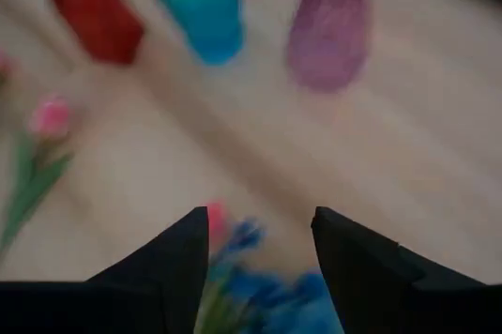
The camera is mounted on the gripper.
Prompt: Which direction, right or left as seen in the image, should the purple vase at column 325, row 30 be nudged to get it farther from the red vase at column 104, row 23?
Response: right

Prompt: In the camera image, if the gripper moves a little to the left, is it moving away from or toward the red vase at column 104, row 23?
Response: toward

